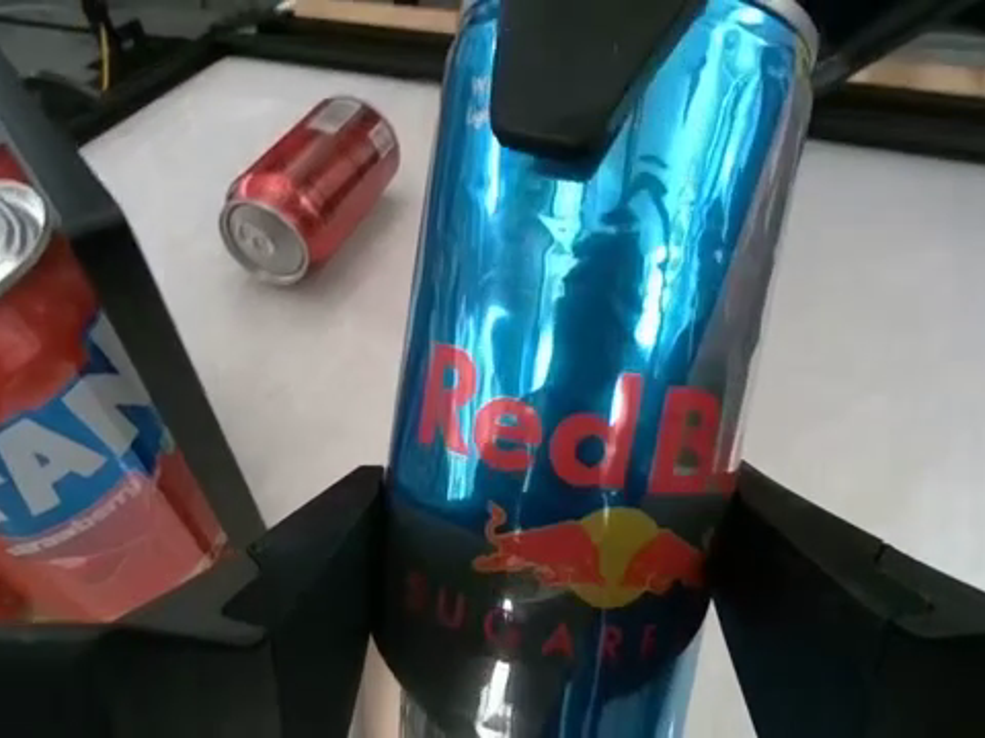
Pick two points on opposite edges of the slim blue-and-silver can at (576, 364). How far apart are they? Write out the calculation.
Actual span: about 4.2 cm
Edges: (406, 339), (743, 390)
Span in pixels = sqrt((743 - 406)^2 + (390 - 339)^2) = 341 px
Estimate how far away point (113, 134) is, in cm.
53.8
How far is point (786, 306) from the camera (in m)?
0.369
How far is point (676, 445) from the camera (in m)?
0.076
